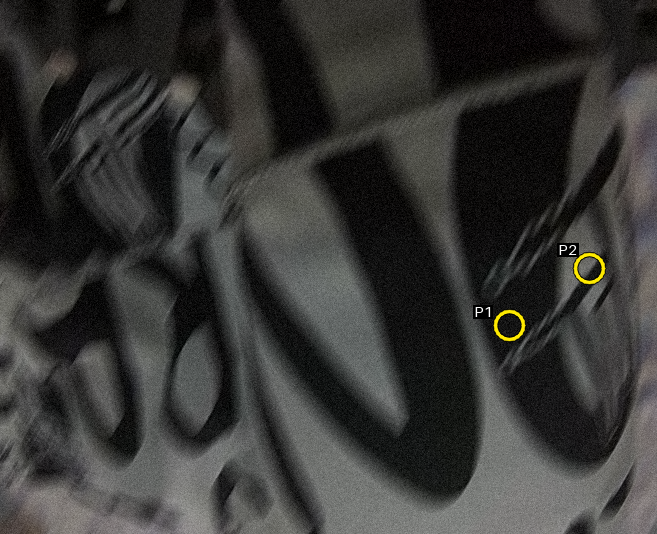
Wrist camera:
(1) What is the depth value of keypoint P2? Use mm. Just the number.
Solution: 65
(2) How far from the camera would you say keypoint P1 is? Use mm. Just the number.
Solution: 67
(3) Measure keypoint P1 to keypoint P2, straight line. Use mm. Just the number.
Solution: 18
